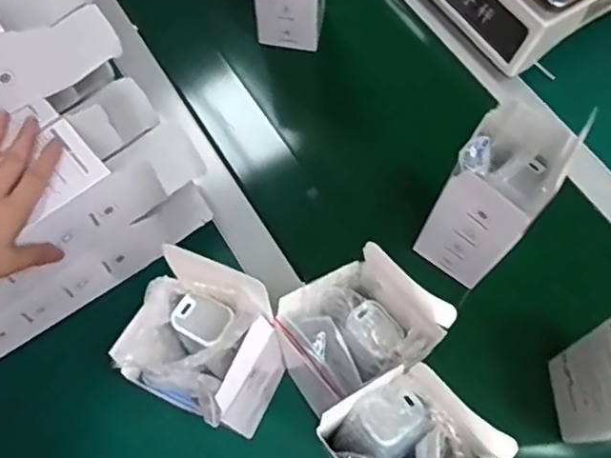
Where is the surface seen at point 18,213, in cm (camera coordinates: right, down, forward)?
(-21.7, -1.2, 46.0)

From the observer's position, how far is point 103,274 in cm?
57.3

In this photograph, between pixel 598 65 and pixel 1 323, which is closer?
pixel 1 323

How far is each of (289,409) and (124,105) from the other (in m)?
0.339

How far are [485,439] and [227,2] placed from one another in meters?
0.852

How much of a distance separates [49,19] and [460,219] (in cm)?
42.0

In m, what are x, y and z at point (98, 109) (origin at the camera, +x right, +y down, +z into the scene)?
(-0.189, -0.110, 0.547)

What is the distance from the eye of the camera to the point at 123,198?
20.61 inches

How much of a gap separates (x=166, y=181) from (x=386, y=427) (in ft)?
1.007

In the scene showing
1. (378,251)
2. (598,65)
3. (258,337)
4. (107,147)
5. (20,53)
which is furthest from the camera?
(598,65)

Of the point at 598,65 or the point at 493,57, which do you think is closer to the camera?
the point at 493,57

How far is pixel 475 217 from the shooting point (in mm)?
480

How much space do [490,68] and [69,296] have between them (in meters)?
0.526

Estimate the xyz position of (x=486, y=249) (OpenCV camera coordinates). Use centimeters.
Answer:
(15.7, 1.8, 51.0)

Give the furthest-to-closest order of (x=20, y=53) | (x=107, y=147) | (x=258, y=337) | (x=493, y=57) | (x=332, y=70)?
(x=332, y=70), (x=493, y=57), (x=107, y=147), (x=20, y=53), (x=258, y=337)

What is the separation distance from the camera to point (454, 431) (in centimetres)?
37.3

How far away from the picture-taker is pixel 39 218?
0.479 metres

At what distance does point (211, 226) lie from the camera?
63.0 cm

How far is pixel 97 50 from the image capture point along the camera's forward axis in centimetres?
53.1

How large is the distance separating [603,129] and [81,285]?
0.638 metres

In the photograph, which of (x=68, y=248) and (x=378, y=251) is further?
(x=68, y=248)

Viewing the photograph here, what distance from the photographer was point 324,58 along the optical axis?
0.879m

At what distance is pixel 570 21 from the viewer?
24.45 inches
